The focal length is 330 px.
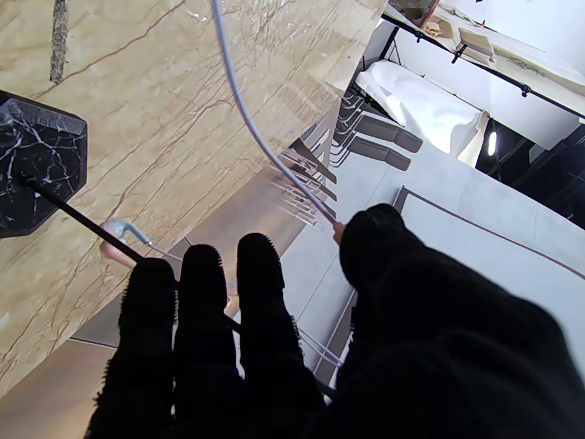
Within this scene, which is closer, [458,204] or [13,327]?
[13,327]

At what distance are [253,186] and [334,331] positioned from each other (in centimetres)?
33.8

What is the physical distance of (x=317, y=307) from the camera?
586 mm

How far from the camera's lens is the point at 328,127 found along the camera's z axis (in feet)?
3.441

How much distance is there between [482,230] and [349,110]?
54.8 cm

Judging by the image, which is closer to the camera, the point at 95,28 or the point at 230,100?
the point at 95,28

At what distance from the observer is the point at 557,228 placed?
1.101 meters

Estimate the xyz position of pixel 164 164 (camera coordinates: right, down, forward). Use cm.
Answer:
(-13.3, -5.7, 33.7)

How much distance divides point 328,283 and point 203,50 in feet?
1.499

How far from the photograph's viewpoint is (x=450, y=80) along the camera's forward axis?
12.897 ft

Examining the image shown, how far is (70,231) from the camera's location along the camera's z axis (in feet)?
0.874

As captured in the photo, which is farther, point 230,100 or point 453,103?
point 453,103

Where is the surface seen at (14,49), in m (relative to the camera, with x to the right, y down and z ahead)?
(-0.139, -0.085, 0.157)

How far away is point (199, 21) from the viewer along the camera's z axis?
264 millimetres

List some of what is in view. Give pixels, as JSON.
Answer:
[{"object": "cable", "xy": [257, 138]}, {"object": "earbud", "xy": [119, 230]}]

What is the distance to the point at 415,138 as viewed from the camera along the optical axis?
3.877 feet

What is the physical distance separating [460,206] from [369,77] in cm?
327.9

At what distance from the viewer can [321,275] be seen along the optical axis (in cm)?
63.3
